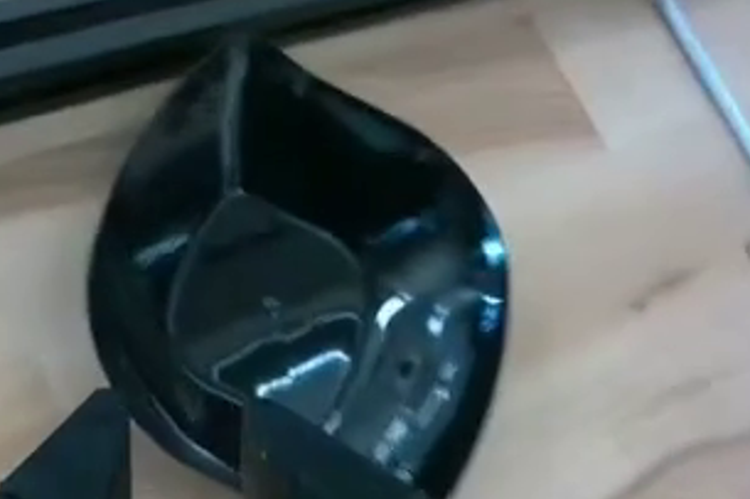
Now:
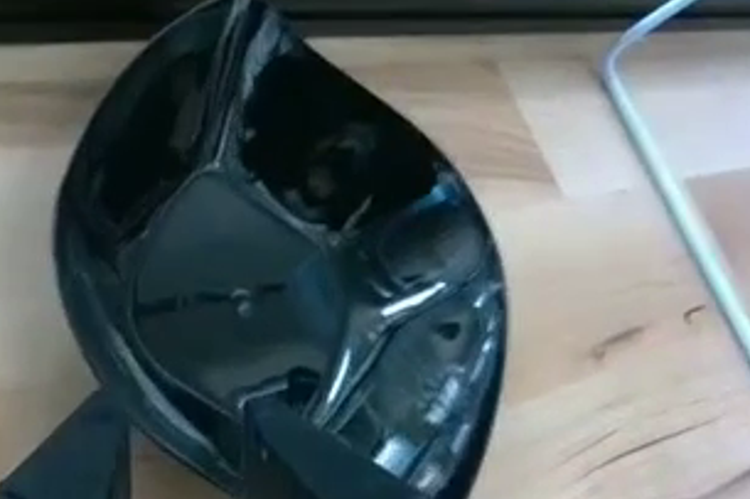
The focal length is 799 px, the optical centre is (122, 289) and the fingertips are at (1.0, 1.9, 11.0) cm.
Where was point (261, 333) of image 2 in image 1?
[292, 336]
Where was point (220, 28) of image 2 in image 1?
[222, 78]
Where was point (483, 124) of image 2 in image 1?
[516, 87]
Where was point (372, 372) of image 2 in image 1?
[380, 363]
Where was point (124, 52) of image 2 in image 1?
[157, 93]
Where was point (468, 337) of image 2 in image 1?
[466, 332]
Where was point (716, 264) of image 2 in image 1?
out of view
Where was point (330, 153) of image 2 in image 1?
[337, 172]
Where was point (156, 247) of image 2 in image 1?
[191, 274]
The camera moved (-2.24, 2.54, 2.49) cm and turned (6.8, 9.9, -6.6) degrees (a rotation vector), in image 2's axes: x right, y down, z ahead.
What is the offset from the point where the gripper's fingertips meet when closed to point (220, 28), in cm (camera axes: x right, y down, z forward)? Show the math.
Match in image 1: (222, 78)
Lens distortion: small
With the camera's turn undone = (222, 78) rotated by (-6.8, -9.9, 6.6) degrees = (100, 183)
Disparity in y = 183 - 28 = 155 px
Pixels from centre = 183 - 289 = -106 px
Depth = (focal length * move down - pixels from centre * move ahead) / disparity = (799 * 2.54 - (-106) * 2.49) / 155 = (2029.46 - (-263.94)) / 155 = 2293.4 / 155 = 14.8 cm
Right of the camera = (x - centre x) * depth / focal length = (220 - 122) * 14.8 / 799 = 1.8 cm
Down from the camera = (y - centre y) * depth / focal length = (28 - 289) * 14.8 / 799 = -4.8 cm
Offset = (right, down, depth) - fingertips = (1.8, -4.8, 14.8) - (1.0, 1.9, 11.0) = (0.8, -6.7, 3.8) cm
Between the fingers? no
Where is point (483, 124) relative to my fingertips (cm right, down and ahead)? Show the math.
Match in image 1: (516, 87)
Lens distortion: small
With the camera's turn undone = (516, 87) rotated by (-6.8, -9.9, 6.6) degrees = (364, 230)
Disparity in x = 364 - 483 = -119 px
Pixels from centre = 364 - 122 = 242 px
Depth = (focal length * move right - pixels from centre * move ahead) / disparity = (799 * (-2.24) - 242 * 2.49) / (-119) = (-1789.76 - 602.58) / (-119) = -2392.34 / (-119) = 20.1 cm
Right of the camera = (x - centre x) * depth / focal length = (483 - 122) * 20.1 / 799 = 9.1 cm
Down from the camera = (y - centre y) * depth / focal length = (124 - 289) * 20.1 / 799 = -4.2 cm
Offset = (right, down, depth) - fingertips = (9.1, -4.2, 20.1) - (1.0, 1.9, 11.0) = (8.1, -6.1, 9.1) cm
Between the fingers? no
